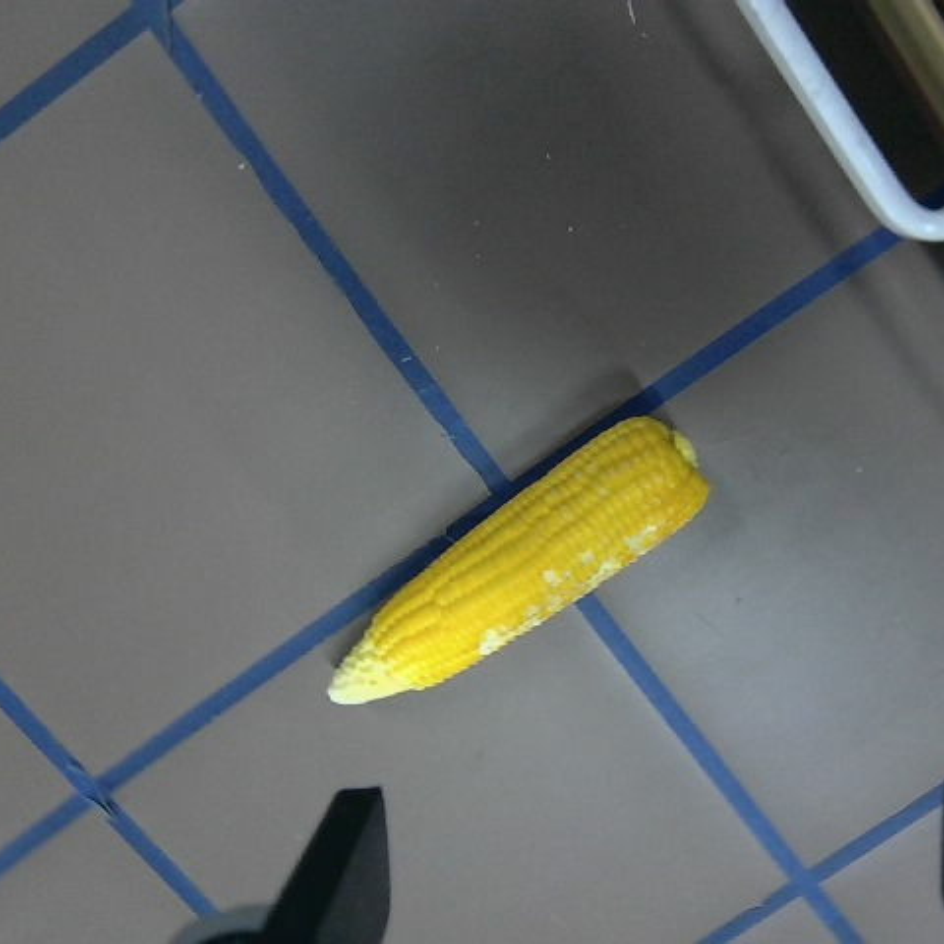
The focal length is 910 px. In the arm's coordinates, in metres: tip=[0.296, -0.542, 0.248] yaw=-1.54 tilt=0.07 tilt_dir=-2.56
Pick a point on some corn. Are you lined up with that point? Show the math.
Corn: at (628, 490)
Where the gripper would land: (605, 539)
Error right in the picture ≈ 0.010 m
Error up in the picture ≈ 0.019 m
Picture right, in the arm's axes = (cos(yaw), sin(yaw)) = (cos(-1.54), sin(-1.54)) = (0.031, -1.000)
Picture up, in the arm's axes = (-sin(yaw), cos(yaw)) = (1.000, 0.031)
Move = error right · picture right + error up · picture up = 0.010 · (0.031, -1.000) + 0.019 · (1.000, 0.031) = (0.019, -0.009) m
Target = tip + move = (0.296, -0.542) + (0.019, -0.009) = (0.315, -0.551) m
Distance to move = √(0.019² + (-0.009)²) = 0.021 m
Lined up (within 0.02 m)? 0.021 ≥ 0.02, so no
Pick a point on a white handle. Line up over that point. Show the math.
White handle: at (921, 227)
Where the gripper would land: (605, 539)
Error right in the picture ≈ 0.081 m
Error up in the picture ≈ 0.106 m
Picture right, in the arm's axes = (cos(yaw), sin(yaw)) = (cos(-1.54), sin(-1.54)) = (0.031, -1.000)
Picture up, in the arm's axes = (-sin(yaw), cos(yaw)) = (1.000, 0.031)
Move = error right · picture right + error up · picture up = 0.081 · (0.031, -1.000) + 0.106 · (1.000, 0.031) = (0.109, -0.078) m
Target = tip + move = (0.296, -0.542) + (0.109, -0.078) = (0.405, -0.620) m
Distance to move = √(0.109² + (-0.078)²) = 0.134 m
Already lined up (within 0.02 m)? 0.134 ≥ 0.02, so no
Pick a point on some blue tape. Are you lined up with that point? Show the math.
Blue tape: at (117, 30)
Where the gripper would land: (605, 539)
Error right in the picture ≈ -0.185 m
Error up in the picture ≈ 0.201 m
Picture right, in the arm's axes = (cos(yaw), sin(yaw)) = (cos(-1.54), sin(-1.54)) = (0.031, -1.000)
Picture up, in the arm's axes = (-sin(yaw), cos(yaw)) = (1.000, 0.031)
Move = error right · picture right + error up · picture up = -0.185 · (0.031, -1.000) + 0.201 · (1.000, 0.031) = (0.195, 0.191) m
Target = tip + move = (0.296, -0.542) + (0.195, 0.191) = (0.491, -0.351) m
Distance to move = √(0.195² + 0.191²) = 0.273 m
Lined up (within 0.02 m)? 0.273 ≥ 0.02, so no
